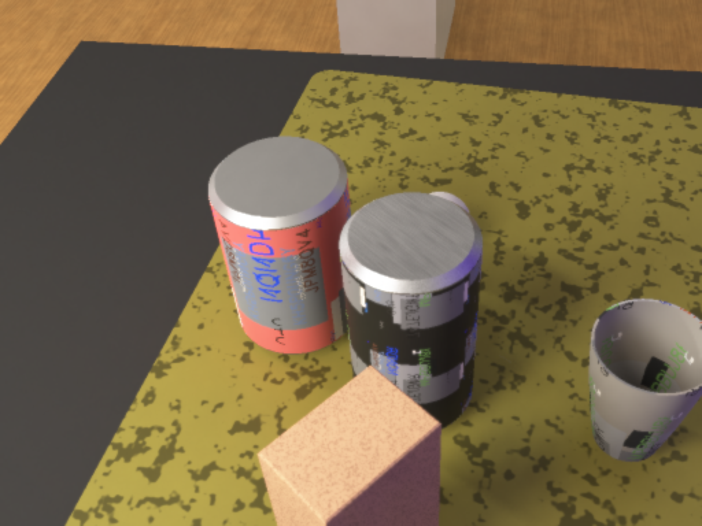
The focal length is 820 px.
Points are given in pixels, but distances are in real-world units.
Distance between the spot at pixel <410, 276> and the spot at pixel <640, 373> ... 6 inches
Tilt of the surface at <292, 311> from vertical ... 0 deg
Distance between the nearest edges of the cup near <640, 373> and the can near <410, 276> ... 2 inches
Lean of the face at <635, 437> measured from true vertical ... 9 deg
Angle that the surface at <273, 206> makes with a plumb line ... 90 deg
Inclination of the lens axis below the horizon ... 46 deg
